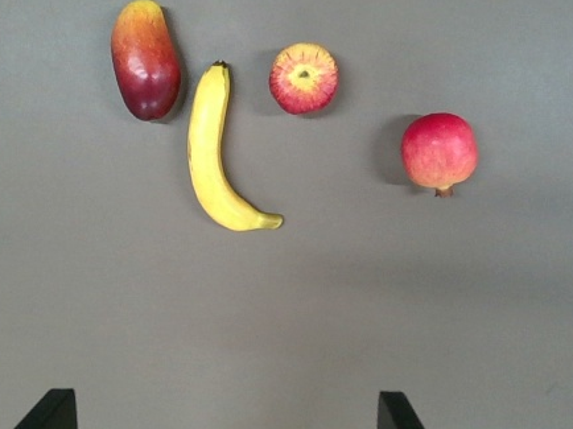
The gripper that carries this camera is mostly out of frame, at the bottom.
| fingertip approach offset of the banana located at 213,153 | 39.4 cm |
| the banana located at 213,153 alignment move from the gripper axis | left 3.9 cm / up 10.4 cm |
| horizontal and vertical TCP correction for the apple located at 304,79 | right 5.4 cm / up 17.3 cm |
